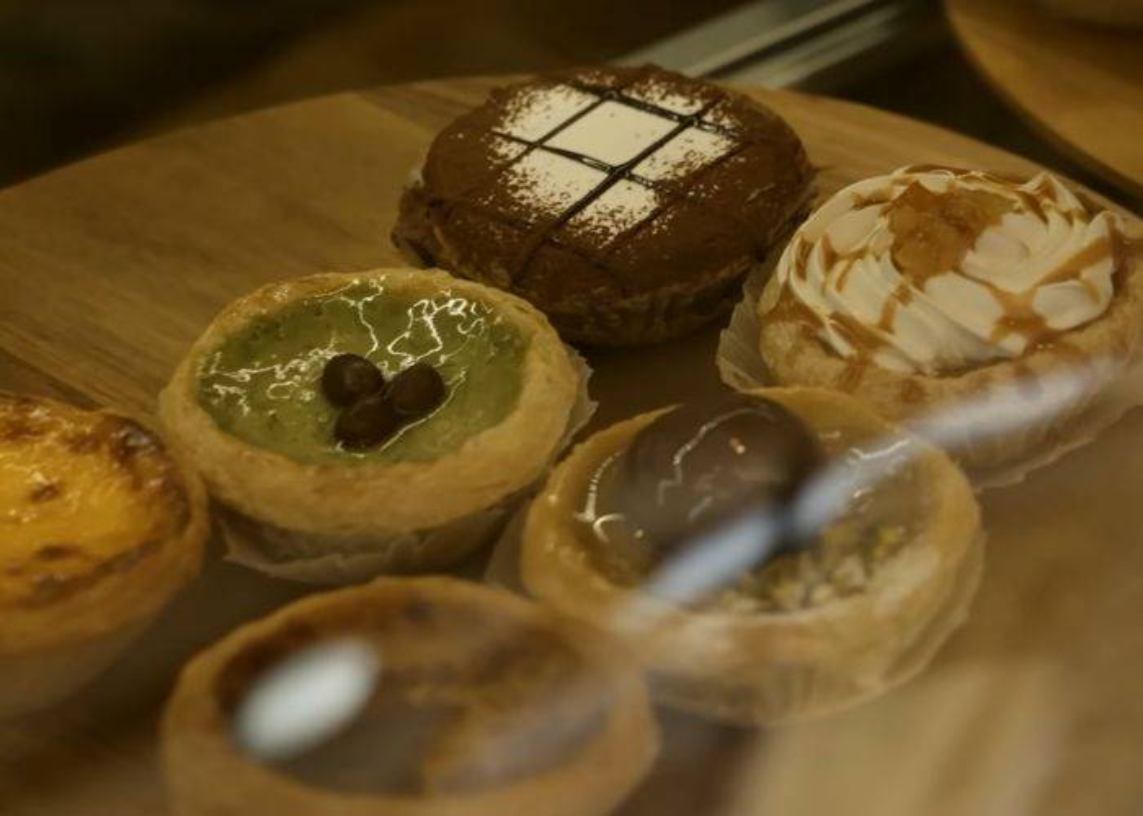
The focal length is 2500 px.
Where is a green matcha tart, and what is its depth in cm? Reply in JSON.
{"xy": [371, 420], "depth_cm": 43.0}
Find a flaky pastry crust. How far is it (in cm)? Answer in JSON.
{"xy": [773, 640], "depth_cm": 38.9}
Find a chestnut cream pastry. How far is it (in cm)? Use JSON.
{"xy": [760, 549], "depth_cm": 40.2}
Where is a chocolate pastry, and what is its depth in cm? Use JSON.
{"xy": [609, 198], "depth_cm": 48.8}
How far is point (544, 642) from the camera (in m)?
0.386
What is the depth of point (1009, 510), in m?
0.440
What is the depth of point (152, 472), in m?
0.420
